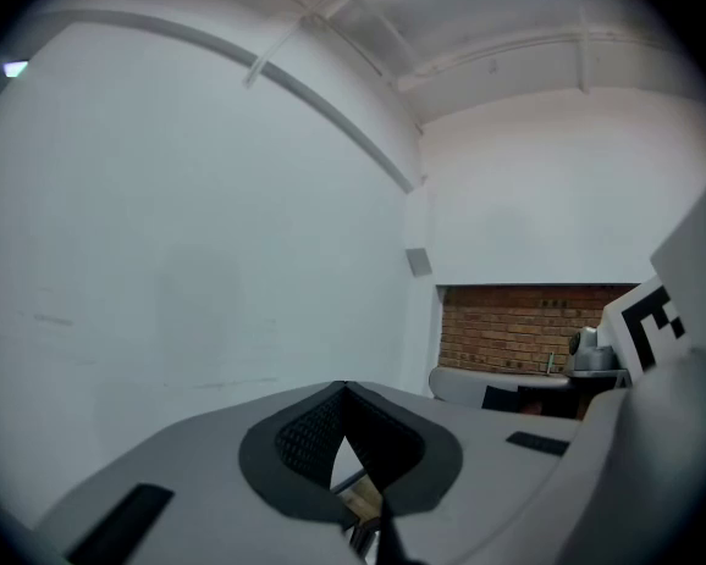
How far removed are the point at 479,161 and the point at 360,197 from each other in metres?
1.102

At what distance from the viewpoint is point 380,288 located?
3.378 ft

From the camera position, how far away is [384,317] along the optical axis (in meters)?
1.052

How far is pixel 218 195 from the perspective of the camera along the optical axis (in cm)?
44.6

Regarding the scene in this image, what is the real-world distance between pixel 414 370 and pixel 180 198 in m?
1.519

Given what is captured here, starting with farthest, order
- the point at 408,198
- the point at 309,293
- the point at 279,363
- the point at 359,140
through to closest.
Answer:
the point at 408,198
the point at 359,140
the point at 309,293
the point at 279,363

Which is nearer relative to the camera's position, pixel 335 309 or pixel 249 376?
pixel 249 376

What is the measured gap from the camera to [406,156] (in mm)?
1255

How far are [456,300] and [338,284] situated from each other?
100.6 centimetres

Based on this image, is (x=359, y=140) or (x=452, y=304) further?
(x=452, y=304)

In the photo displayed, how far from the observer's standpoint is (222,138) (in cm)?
43.7

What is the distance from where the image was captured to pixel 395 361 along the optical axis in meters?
1.149

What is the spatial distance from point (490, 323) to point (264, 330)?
1384 millimetres

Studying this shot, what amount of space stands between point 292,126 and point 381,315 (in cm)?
102.7

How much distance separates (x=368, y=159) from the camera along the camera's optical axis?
3.273ft

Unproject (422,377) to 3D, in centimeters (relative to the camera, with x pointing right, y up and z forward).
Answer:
(49.6, -66.8, 117.7)

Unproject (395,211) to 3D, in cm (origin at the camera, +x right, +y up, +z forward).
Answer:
(28.2, 47.3, 118.6)

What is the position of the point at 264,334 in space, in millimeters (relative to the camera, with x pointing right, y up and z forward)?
(-287, -170, 546)

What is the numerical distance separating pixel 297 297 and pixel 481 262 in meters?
1.156

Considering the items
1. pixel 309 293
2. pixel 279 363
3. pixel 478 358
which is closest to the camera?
pixel 279 363

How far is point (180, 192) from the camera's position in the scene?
1.195 feet

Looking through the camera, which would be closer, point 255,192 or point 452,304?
point 255,192

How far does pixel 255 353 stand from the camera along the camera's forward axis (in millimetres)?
520
